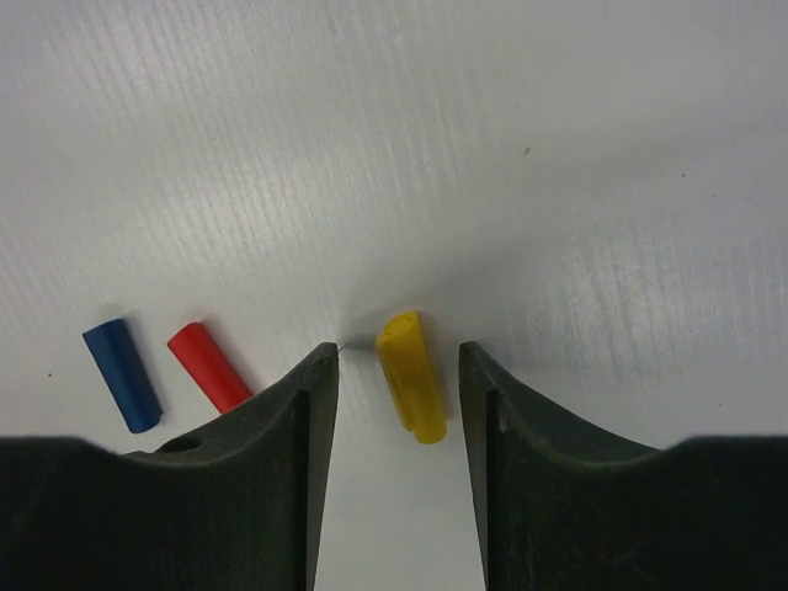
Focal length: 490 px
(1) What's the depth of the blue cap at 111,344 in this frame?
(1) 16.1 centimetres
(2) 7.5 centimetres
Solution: 1
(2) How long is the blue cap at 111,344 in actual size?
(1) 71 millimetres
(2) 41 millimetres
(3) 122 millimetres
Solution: 2
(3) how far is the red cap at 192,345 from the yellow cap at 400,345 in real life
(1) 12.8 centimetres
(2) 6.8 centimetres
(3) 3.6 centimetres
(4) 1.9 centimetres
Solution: 2
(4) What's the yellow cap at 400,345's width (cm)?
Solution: 1.4 centimetres
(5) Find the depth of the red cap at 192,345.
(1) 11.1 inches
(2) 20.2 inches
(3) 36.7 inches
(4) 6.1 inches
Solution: 4
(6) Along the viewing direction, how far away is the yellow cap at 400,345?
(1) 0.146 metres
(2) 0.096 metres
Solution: 1
